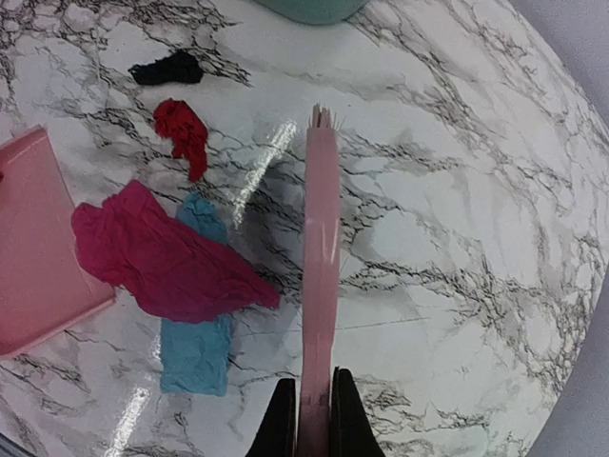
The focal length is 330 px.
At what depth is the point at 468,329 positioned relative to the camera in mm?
277

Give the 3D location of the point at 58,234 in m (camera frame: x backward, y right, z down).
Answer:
(-0.196, -0.174, 0.006)

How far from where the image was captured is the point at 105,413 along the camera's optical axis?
0.20 metres

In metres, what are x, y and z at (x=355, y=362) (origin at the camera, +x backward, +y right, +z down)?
(-0.249, 0.048, 0.111)

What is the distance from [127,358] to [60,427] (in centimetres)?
10.7

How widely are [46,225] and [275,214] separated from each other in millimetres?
174

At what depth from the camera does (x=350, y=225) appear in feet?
0.81

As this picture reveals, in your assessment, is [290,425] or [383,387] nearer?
[290,425]

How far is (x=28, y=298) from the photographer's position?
0.19 metres

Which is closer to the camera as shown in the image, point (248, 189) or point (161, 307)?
point (161, 307)

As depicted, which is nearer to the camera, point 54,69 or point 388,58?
point 54,69

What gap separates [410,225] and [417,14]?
208mm

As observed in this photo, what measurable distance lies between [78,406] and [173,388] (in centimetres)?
9.0

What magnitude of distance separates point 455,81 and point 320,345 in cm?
29.0

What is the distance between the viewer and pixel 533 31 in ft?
1.01

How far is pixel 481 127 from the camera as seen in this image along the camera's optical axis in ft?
0.91

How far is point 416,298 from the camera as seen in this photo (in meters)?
0.26

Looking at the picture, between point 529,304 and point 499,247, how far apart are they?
9.3cm

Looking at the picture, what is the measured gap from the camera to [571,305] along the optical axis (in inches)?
12.77

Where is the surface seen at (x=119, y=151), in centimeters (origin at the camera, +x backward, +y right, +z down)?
(-20.7, -12.6, -5.3)

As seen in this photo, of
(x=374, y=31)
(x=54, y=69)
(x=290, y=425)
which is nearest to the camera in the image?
(x=290, y=425)

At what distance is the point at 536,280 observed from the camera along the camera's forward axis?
0.987 ft

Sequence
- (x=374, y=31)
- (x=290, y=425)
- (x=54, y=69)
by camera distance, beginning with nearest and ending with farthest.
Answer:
(x=290, y=425), (x=54, y=69), (x=374, y=31)
